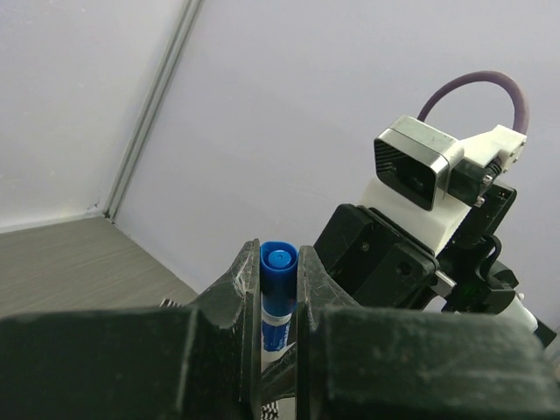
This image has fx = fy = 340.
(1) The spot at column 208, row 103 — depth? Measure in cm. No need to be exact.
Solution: about 82 centimetres
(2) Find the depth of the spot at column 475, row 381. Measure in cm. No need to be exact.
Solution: about 3 centimetres
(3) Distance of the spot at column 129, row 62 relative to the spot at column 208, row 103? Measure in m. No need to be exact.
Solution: about 0.19 metres
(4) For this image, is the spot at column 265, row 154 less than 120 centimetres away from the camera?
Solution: yes
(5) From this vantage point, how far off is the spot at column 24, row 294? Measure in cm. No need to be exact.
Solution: about 59 centimetres
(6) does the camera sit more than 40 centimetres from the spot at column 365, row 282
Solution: no
